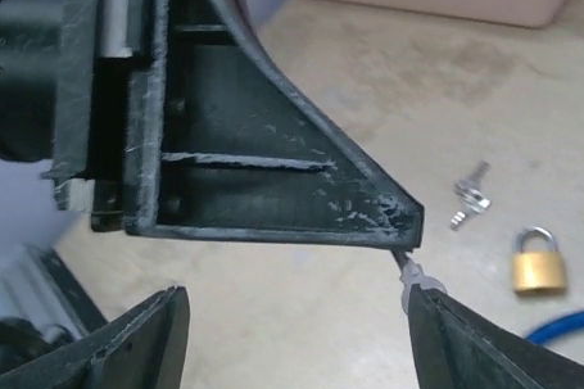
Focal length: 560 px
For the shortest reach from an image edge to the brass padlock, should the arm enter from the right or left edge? right
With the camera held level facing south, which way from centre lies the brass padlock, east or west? west
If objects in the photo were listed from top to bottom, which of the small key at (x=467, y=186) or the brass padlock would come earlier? the small key
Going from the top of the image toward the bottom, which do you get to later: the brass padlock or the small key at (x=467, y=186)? the brass padlock
